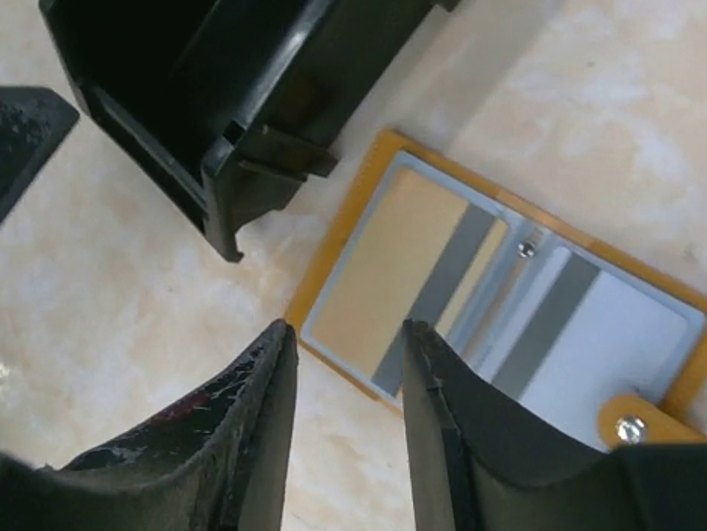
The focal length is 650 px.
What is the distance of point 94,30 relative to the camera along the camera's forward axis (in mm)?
285

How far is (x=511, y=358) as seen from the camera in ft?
0.850

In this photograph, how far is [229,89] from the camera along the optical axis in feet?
1.046

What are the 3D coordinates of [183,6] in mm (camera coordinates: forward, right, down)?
(310, -82, -125)

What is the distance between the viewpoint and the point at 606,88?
249mm

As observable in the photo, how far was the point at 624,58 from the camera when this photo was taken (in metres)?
0.247

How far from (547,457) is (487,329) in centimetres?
19.6

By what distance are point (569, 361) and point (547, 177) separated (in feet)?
0.238

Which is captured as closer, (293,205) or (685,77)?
(685,77)

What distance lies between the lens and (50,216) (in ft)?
1.209

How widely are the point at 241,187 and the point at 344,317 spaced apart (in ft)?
0.256

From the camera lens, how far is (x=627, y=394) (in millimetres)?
234

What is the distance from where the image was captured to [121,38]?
0.297m

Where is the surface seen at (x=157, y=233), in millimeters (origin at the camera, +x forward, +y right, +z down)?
(337, -101, -17)

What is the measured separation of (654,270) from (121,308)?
25.8cm

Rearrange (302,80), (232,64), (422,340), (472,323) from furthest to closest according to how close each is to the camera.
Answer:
(232,64) > (472,323) > (302,80) > (422,340)

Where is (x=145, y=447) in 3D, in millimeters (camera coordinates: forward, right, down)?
(78, -25, 21)

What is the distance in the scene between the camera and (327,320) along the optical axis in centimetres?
29.5

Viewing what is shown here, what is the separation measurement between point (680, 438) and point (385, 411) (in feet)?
0.384

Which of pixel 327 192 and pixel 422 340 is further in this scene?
pixel 327 192

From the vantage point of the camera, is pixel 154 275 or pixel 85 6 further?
pixel 154 275

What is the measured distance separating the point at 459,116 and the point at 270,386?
196 millimetres

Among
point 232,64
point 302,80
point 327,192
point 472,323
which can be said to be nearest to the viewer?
point 302,80
